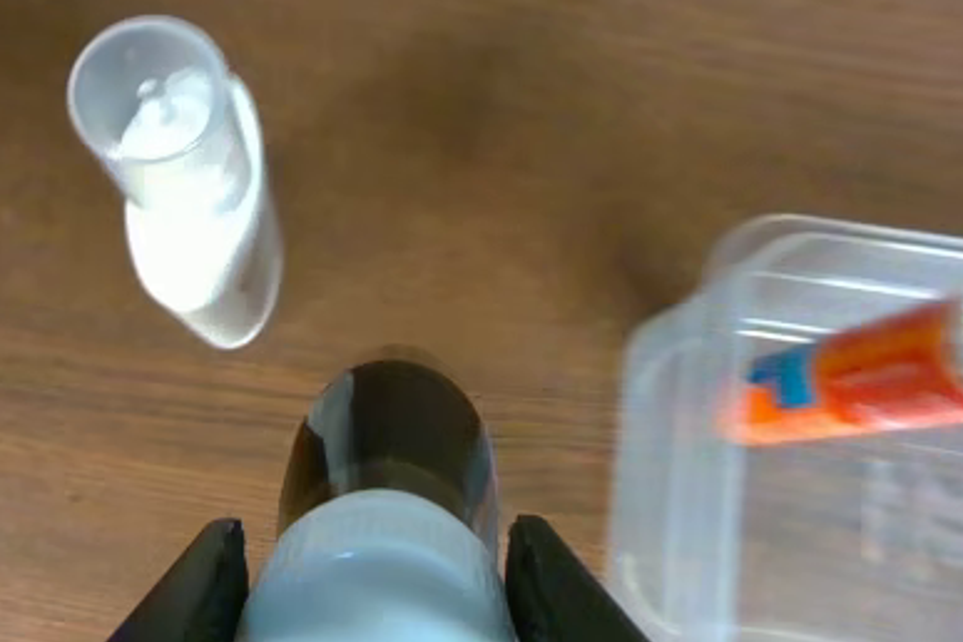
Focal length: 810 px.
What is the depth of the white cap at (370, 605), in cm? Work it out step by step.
Real size: about 2.6 cm
Opposite edges: (247, 605), (506, 605)
Size in the image = 506 - 247 = 259 px
Depth = focal length * real size / size in the image = 810 * 2.6 / 259 = 8.1 cm
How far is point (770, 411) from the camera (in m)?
0.244
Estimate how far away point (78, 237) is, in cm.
29.0
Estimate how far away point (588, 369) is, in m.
0.288
